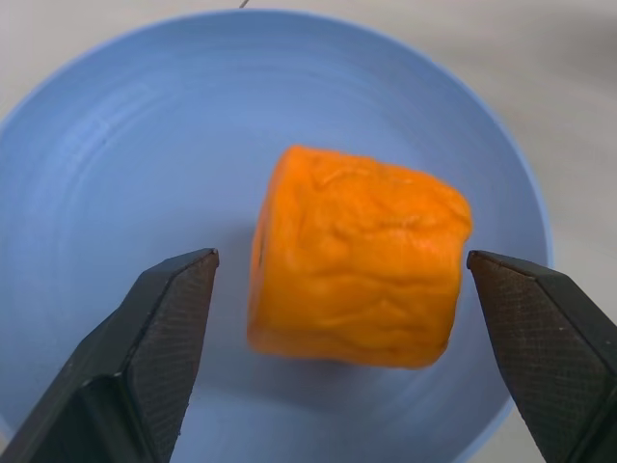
- Is the fruit at (357, 255) further back in the scene than pixel (86, 244)?
[A] No [B] Yes
- [A] No
- The fruit at (357, 255) from pixel (549, 421), distance?
[A] 4.8 centimeters [B] 9.9 centimeters [C] 2.4 centimeters [D] 1.1 centimeters
- [A] 4.8 centimeters
- From where this photo was taken, how far away is pixel (206, 72)?
[A] 34.7 centimeters [B] 17.3 centimeters
- [B] 17.3 centimeters
